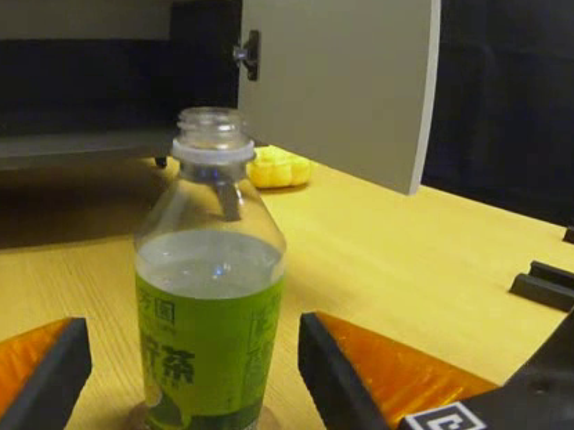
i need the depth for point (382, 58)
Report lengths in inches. 13.0 inches
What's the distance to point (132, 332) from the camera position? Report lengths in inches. 14.2 inches
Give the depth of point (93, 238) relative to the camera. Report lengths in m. 0.495 meters
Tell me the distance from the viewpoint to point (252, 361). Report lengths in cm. 20.5 centimeters
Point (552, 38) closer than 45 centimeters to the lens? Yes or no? no
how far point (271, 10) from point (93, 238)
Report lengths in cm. 36.4 centimeters
